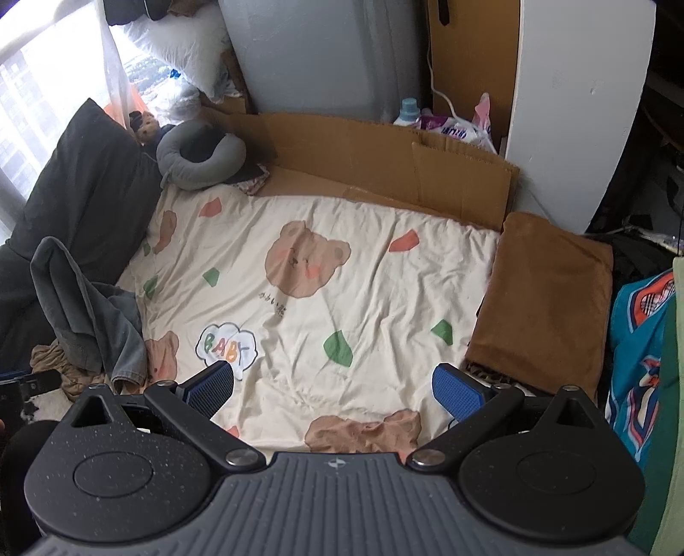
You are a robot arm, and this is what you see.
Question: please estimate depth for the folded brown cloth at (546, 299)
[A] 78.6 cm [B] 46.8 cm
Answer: B

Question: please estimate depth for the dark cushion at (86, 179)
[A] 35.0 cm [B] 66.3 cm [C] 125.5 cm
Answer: B

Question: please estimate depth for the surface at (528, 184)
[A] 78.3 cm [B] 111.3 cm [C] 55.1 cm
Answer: C

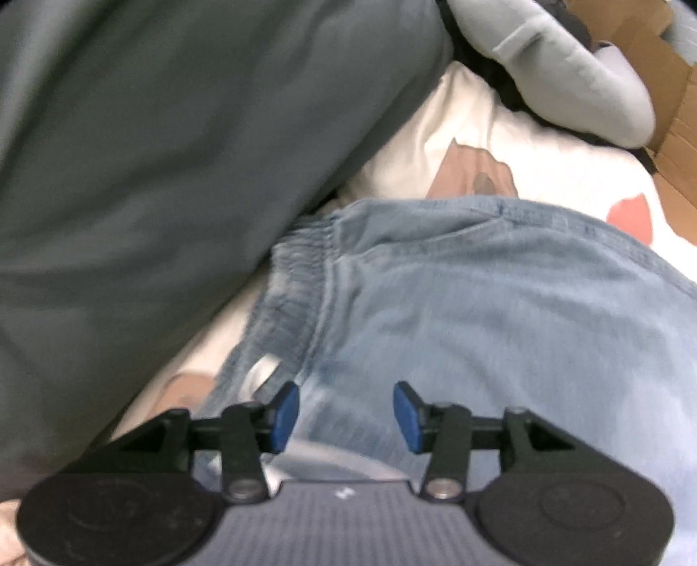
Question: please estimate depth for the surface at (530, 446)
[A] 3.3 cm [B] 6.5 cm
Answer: B

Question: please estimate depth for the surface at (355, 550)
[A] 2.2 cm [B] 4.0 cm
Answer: B

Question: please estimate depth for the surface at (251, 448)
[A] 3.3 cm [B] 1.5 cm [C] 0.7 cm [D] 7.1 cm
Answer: D

